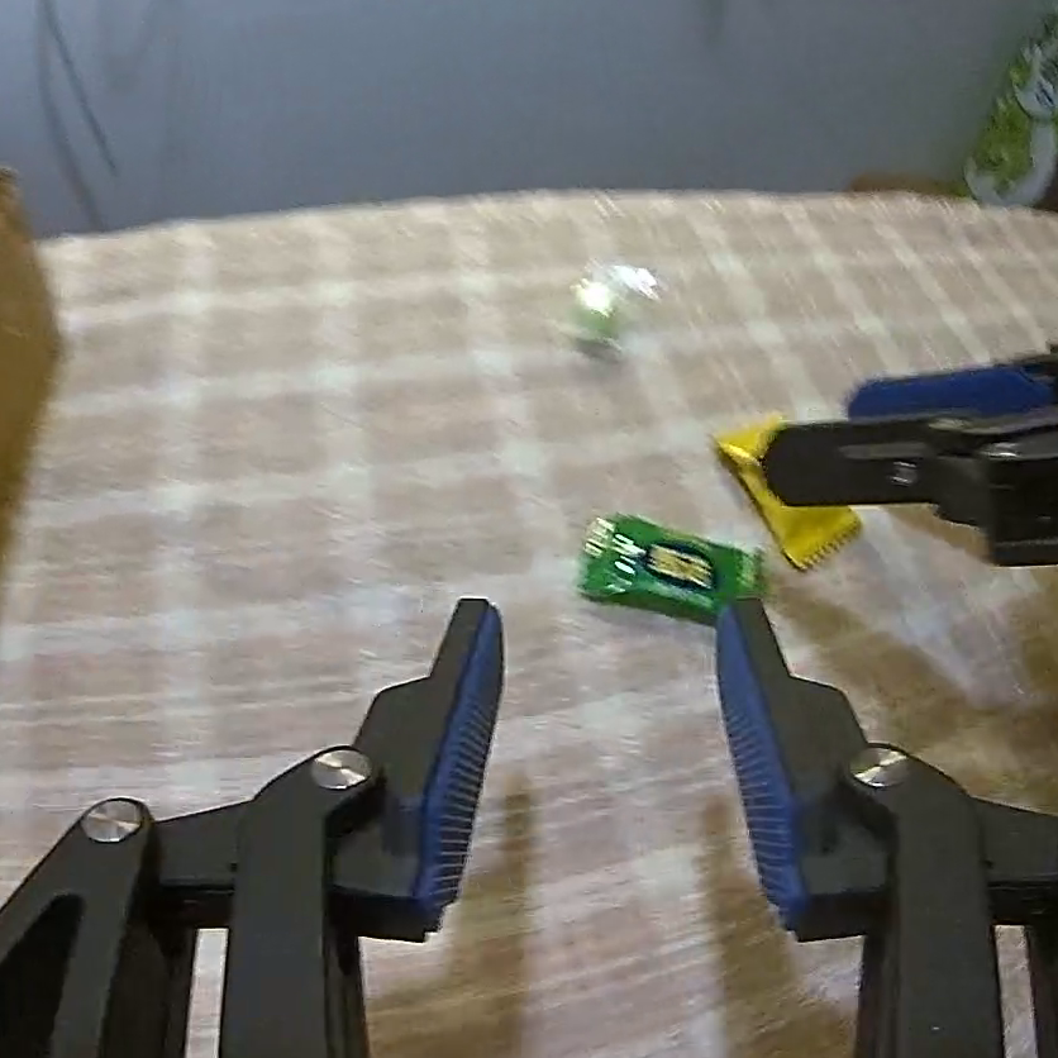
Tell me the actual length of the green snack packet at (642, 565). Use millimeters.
48 mm
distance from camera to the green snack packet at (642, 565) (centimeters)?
19.4 cm
